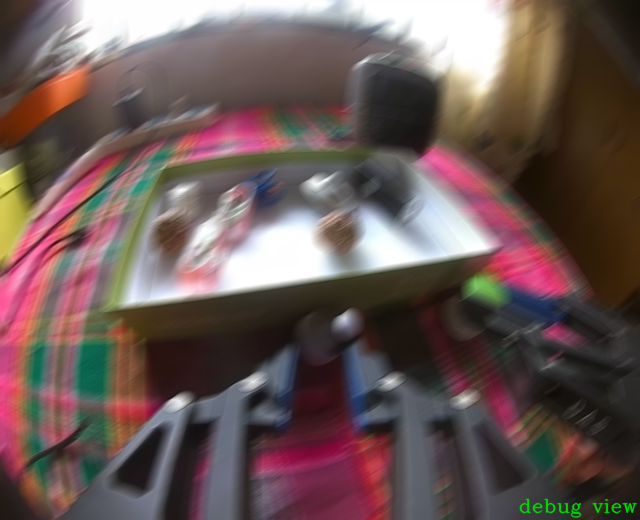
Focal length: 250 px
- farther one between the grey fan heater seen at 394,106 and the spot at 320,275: grey fan heater seen at 394,106
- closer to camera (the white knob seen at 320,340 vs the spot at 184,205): white knob seen at 320,340
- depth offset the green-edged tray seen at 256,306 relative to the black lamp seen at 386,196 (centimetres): -8.3
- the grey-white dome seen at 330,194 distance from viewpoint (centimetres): 18.1
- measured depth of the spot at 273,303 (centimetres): 11.1
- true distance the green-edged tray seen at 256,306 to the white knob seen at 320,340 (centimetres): 3.3
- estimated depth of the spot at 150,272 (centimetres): 14.0
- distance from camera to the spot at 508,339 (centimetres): 9.0
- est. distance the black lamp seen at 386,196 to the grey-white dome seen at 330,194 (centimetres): 4.9
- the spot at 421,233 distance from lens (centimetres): 19.6
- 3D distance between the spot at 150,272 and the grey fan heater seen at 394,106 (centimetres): 29.7
